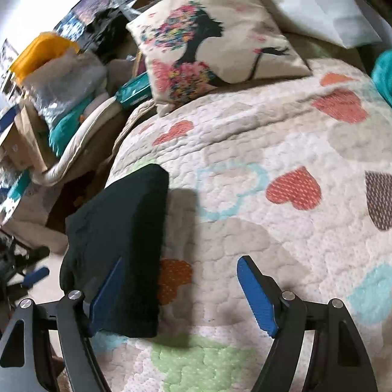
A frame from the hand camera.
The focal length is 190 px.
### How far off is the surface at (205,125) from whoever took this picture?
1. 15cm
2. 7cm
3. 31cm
3.

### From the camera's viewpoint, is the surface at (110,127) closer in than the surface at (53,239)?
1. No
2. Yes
2.

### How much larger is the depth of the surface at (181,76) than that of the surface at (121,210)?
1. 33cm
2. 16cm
2.

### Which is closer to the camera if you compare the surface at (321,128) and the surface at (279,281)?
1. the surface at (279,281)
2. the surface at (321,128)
1.

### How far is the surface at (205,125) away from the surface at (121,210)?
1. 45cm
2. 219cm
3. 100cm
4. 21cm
4.

